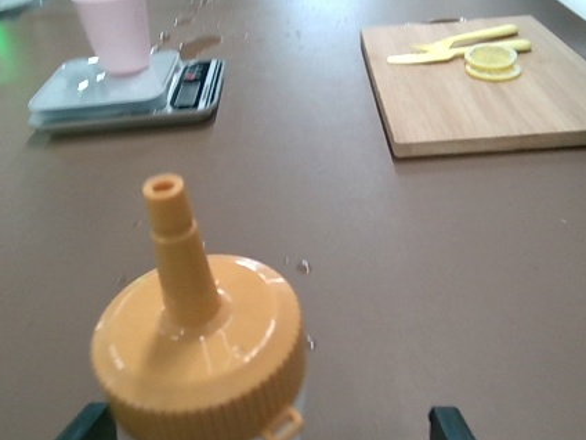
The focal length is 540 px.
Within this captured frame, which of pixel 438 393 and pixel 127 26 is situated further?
pixel 127 26

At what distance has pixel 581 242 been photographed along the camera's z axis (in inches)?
14.86

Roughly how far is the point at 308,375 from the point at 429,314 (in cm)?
8.8

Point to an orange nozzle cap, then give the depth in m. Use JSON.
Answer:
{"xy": [201, 352], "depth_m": 0.125}

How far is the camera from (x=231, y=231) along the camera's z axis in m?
0.427

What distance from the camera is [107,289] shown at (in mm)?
385

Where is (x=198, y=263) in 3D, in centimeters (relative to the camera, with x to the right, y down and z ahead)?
(-2.2, 1.0, 12.3)

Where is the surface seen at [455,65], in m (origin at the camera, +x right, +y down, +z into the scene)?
(0.186, -0.177, 0.606)

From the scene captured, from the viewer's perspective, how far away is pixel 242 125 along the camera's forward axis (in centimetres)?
57.3

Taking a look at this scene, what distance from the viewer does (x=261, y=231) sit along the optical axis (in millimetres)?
423

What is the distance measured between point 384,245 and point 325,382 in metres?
0.127

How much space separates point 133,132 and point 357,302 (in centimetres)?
34.8

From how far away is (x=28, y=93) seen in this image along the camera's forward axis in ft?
2.295

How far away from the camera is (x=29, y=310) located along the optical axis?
1.233ft

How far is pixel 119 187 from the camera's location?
0.495 meters

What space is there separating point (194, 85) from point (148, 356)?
1.752ft

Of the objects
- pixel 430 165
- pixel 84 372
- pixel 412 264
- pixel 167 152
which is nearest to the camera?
pixel 84 372

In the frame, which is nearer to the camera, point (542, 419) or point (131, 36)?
point (542, 419)
